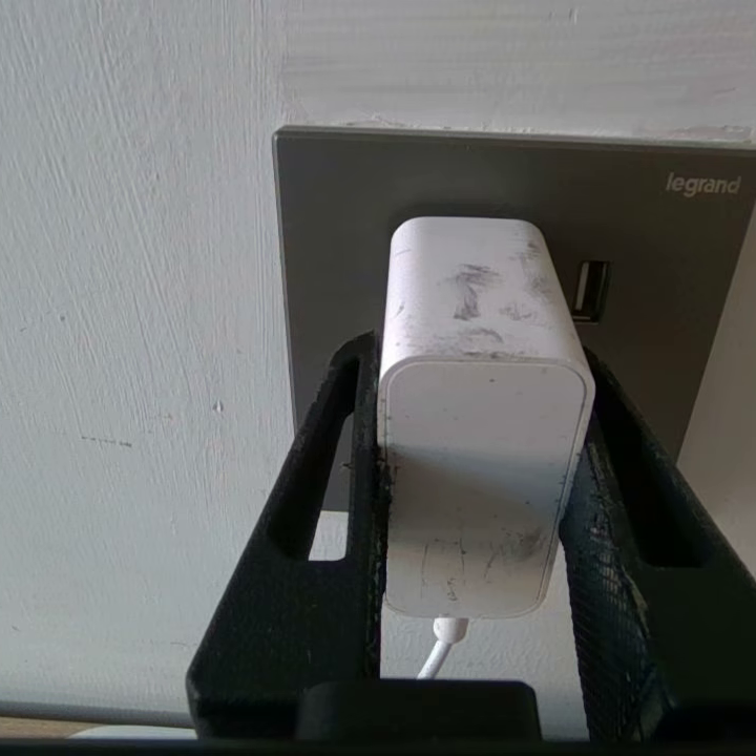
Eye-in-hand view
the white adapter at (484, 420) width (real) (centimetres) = 2.9
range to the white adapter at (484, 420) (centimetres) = 9.6
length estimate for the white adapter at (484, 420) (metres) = 0.071
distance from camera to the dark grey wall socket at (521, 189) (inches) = 5.1
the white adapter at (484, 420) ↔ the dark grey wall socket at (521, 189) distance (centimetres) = 5.5
